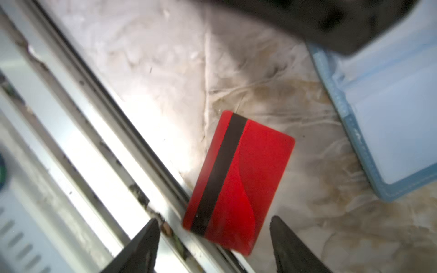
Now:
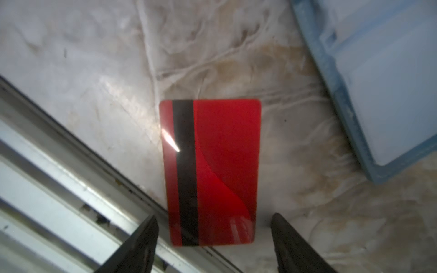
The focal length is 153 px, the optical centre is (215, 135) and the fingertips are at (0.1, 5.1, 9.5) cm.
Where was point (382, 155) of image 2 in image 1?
[389, 174]
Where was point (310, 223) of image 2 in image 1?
[324, 234]
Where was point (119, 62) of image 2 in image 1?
[185, 80]
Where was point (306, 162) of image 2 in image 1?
[320, 174]
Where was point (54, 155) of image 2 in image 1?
[122, 139]
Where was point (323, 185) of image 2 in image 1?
[336, 197]
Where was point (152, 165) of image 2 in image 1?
[193, 157]
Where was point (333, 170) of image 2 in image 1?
[345, 185]
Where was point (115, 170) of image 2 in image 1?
[159, 163]
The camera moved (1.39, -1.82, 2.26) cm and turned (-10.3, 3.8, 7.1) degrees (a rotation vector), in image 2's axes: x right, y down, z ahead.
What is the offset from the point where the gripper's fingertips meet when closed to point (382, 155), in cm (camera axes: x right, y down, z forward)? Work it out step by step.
In image 1: (389, 174)
Lens distortion: small
Without the rotation = (389, 174) rotated by (10.3, -3.8, -7.1) degrees = (366, 125)
Parallax in y = 125 − 155 = -30 px
Pixels from centre = 125 − 135 = -10 px
Depth = (focal length × move down − pixels from centre × move ahead) ÷ parallax = (153 × (-1.82) − (-10) × 2.26) ÷ (-30) = (-278.46 − (-22.6)) ÷ (-30) = -255.86 ÷ (-30) = 8.5 cm
Right of the camera = (x − centre x) × depth ÷ focal length = (382 − 215) × 8.5 ÷ 153 = 9.3 cm
Down from the camera = (y − centre y) × depth ÷ focal length = (155 − 135) × 8.5 ÷ 153 = 1.1 cm
From the fingertips = (right, down, depth) − fingertips = (9.3, 1.1, 8.5) − (0.1, 5.1, 9.5) = (9.2, -4.0, -1.0) cm
Between the fingers? no
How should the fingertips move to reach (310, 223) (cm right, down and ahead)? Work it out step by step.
In image 1: (324, 234)
Lens distortion: small
Without the rotation = (324, 234) rotated by (10.3, -3.8, -7.1) degrees = (310, 184)
Parallax in y = 184 − 223 = -39 px
Pixels from centre = 184 − 135 = 49 px
Depth = (focal length × move down − pixels from centre × move ahead) ÷ parallax = (153 × (-1.82) − 49 × 2.26) ÷ (-39) = (-278.46 − 110.74) ÷ (-39) = -389.2 ÷ (-39) = 10.0 cm
Right of the camera ≈ 6.2 cm
Down from the camera ≈ 5.3 cm
From the fingertips = (right, down, depth) − fingertips = (6.2, 5.3, 10.0) − (0.1, 5.1, 9.5) = (6.1, 0.2, 0.5) cm
Between the fingers? no
